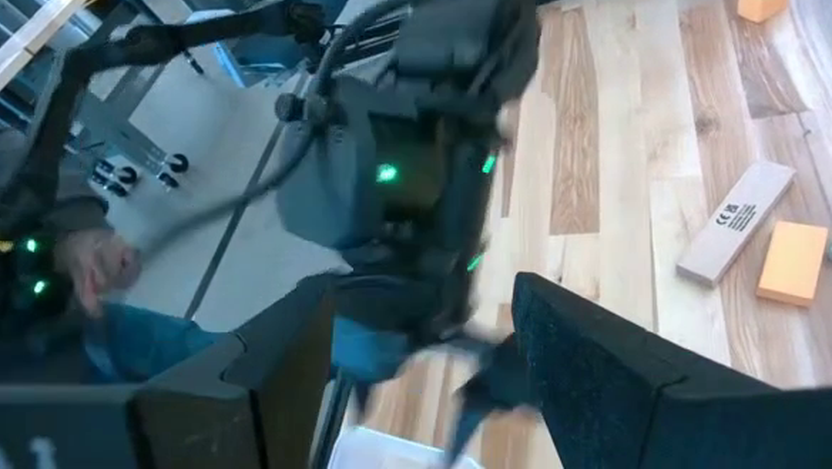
Query: Determine if the end effector, advanced 30 centimetres along its pointing direction, would still be short of the orange block located at (789, 278). Return JSON.
Result: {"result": false}
Query: On which side, left or right, of the fingers is the orange block located at (789, 278)? Return JSON.
Result: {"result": "right"}
